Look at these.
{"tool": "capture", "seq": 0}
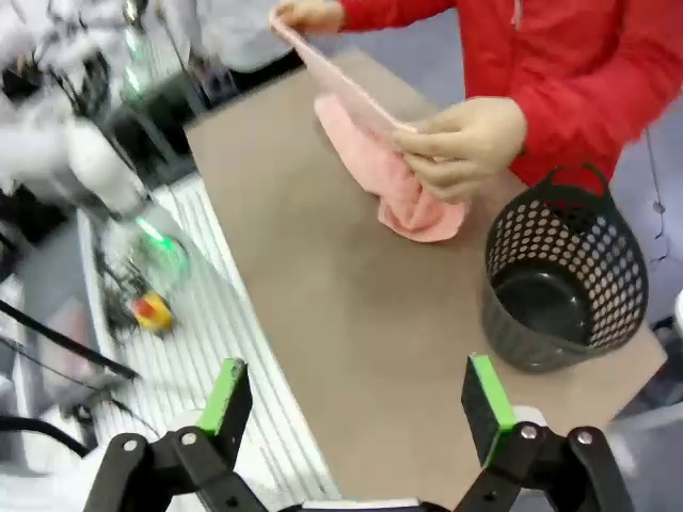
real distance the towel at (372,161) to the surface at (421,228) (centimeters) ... 18
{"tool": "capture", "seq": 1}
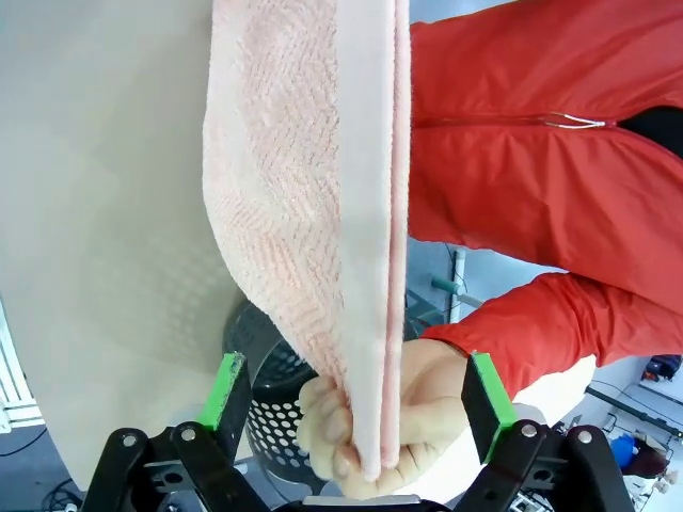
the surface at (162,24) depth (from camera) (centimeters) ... 41
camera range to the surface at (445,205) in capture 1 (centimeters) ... 54
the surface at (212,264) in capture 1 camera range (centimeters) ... 53
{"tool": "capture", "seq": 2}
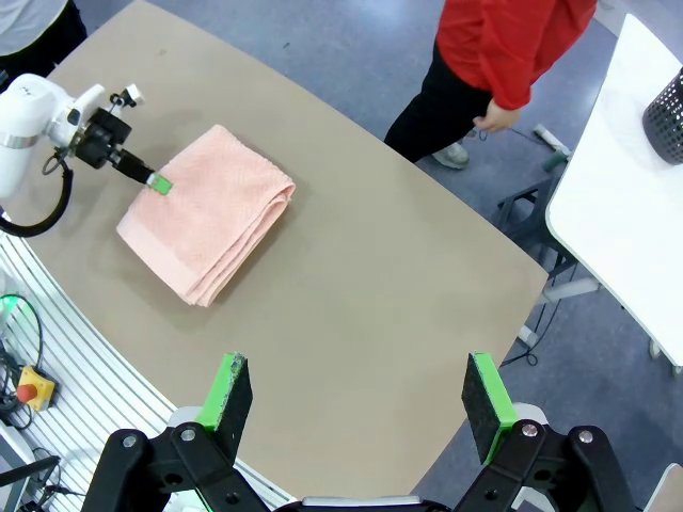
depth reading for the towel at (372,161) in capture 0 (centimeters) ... 77
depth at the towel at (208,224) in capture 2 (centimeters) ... 58
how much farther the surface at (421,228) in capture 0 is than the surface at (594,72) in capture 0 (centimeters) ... 25
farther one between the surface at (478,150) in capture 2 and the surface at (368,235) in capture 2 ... surface at (478,150) in capture 2
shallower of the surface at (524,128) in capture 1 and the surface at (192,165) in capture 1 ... surface at (524,128) in capture 1
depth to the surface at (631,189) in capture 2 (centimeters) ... 76
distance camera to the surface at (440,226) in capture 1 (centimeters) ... 60
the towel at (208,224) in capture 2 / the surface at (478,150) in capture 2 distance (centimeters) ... 156
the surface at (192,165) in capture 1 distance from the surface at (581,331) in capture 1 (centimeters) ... 54
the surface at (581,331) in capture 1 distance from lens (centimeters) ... 40
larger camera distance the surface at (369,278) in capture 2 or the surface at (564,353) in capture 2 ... surface at (564,353) in capture 2
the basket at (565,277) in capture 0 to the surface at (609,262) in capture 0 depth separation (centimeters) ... 11
